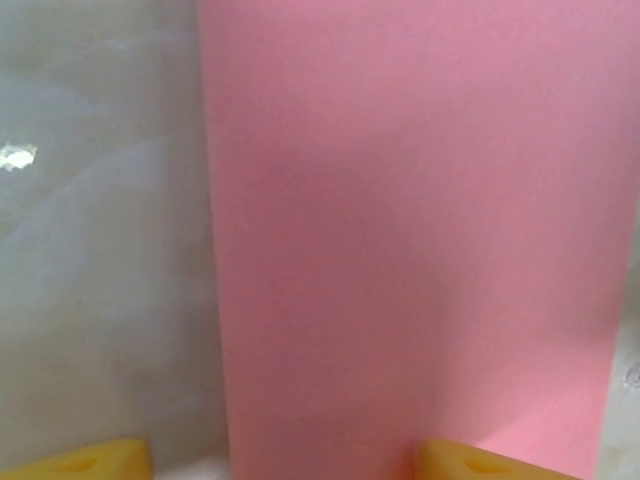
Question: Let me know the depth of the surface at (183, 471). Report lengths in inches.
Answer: I'd estimate 3.6 in.

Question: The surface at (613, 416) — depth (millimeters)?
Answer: It's 125 mm away.

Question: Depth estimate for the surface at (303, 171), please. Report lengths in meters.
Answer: 0.082 m, roughly.

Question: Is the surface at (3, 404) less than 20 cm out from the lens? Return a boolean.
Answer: true

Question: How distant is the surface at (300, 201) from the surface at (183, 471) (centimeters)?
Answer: That's roughly 5.3 cm.

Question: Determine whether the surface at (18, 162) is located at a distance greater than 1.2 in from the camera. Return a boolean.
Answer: true

